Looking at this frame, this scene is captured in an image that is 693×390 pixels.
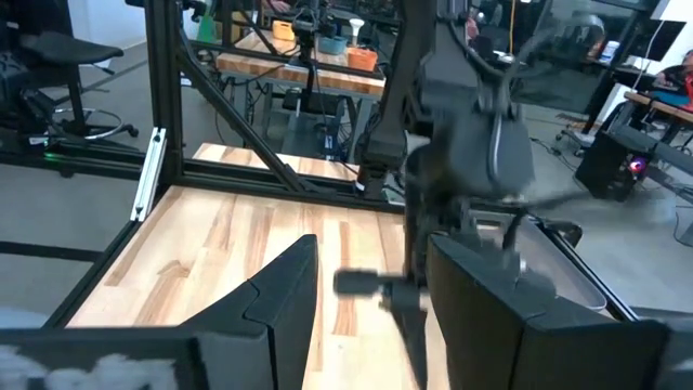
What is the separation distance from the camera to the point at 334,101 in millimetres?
2026

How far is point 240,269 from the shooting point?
1.577 ft

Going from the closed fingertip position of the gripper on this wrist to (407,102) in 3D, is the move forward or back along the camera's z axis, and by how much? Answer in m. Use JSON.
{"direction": "forward", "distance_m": 0.215}

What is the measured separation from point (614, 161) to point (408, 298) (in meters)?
3.637

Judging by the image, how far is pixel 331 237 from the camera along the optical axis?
57.8 cm

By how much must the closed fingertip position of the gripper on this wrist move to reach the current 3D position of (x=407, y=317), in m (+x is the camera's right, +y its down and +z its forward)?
(0.040, 0.080, 0.173)

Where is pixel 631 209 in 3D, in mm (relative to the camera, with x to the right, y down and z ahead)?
(2578, 138, 3143)

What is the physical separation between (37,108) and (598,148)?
12.873ft

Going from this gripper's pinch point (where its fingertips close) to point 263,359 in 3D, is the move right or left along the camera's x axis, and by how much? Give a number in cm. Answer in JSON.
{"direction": "left", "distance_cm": 2.3}

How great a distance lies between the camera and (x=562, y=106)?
477.6cm

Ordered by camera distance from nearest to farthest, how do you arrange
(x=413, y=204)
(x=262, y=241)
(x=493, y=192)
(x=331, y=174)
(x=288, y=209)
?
(x=493, y=192)
(x=413, y=204)
(x=262, y=241)
(x=288, y=209)
(x=331, y=174)

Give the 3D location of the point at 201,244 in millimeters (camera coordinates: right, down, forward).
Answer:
(-206, 72, 509)

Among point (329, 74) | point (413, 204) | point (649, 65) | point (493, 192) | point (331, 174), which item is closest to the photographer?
point (493, 192)

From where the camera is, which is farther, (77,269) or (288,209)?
(77,269)

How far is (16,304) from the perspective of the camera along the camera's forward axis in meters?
1.053

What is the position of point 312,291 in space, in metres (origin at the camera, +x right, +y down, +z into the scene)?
(-0.008, 0.025, 0.092)

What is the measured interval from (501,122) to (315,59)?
4.879 feet

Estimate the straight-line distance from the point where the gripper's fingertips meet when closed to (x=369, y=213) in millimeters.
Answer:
554

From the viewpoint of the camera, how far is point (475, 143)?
0.240 metres

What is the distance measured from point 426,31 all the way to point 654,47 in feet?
14.891

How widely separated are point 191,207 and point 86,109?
8.015ft

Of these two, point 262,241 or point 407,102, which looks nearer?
point 407,102

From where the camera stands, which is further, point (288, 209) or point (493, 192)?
point (288, 209)

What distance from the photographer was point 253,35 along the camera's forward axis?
6.516ft

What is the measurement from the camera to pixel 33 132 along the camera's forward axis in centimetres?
57.5

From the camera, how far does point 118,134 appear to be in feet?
7.740

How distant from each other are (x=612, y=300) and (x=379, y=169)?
1.387 feet
